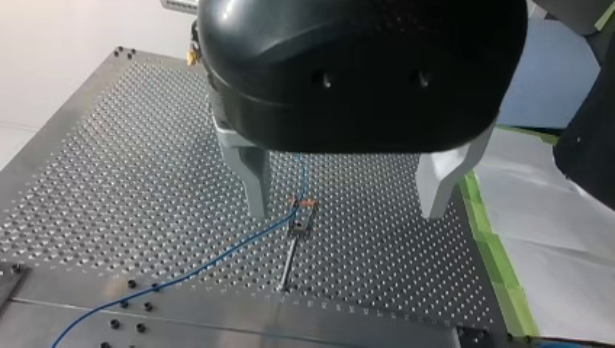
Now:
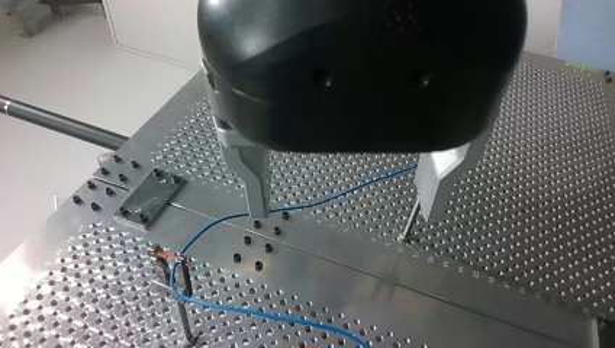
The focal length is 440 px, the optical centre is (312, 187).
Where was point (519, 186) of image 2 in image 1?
[375, 218]
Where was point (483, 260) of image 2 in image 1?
[356, 293]
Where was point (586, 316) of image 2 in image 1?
[448, 328]
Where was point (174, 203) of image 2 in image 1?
[18, 298]
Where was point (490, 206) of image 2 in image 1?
[354, 241]
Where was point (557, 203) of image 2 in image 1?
[408, 229]
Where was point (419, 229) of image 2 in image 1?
[295, 275]
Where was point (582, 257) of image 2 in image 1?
[435, 274]
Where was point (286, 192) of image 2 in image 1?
[152, 261]
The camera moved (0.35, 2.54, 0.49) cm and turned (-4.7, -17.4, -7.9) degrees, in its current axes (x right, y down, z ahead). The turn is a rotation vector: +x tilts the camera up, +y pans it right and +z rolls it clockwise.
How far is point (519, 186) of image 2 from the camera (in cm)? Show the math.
In image 1: (375, 218)
Lens distortion: small
Without the rotation = (375, 218) rotated by (4.7, 17.4, 7.9) degrees = (518, 202)
Shift in y = 202 - 186 = 16 px
Pixels from centre = 202 - 187 = 15 px
Depth = (focal length * move down - pixels from centre * move ahead) / shift = (440 * 2.54 - 15 * 0.49) / 16 = (1117.6 - 7.35) / 16 = 1110.25 / 16 = 69.4 cm
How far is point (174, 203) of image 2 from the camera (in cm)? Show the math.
In image 1: (18, 298)
Lens distortion: small
Without the rotation = (18, 298) rotated by (4.7, 17.4, 7.9) degrees = (177, 221)
Shift in y = 221 - 203 = 18 px
Pixels from centre = 221 - 187 = 34 px
Depth = (focal length * move down - pixels from centre * move ahead) / shift = (440 * 2.54 - 34 * 0.49) / 18 = (1117.6 - 16.66) / 18 = 1100.94 / 18 = 61.2 cm
